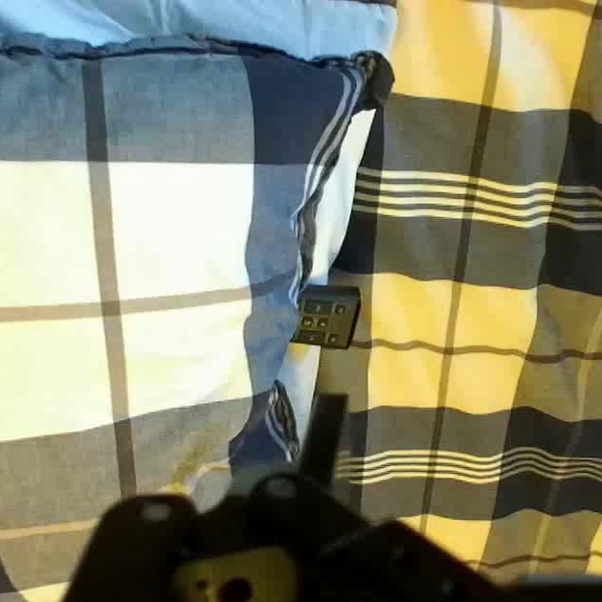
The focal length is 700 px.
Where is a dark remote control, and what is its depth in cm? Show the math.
Location: (330, 304)
Opposite edges: (322, 345), (331, 286)
Size in the image = sqrt((331 - 322)^2 + (345 - 286)^2) = 60 px
Real size ≈ 4.8 cm
Depth = focal length * real size / size in the image = 700 * 4.8 / 60 = 56.0 cm
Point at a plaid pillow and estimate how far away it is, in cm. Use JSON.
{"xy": [54, 189], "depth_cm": 35.4}
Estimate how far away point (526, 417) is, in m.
0.742
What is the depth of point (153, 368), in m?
0.406
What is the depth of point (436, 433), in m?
0.744
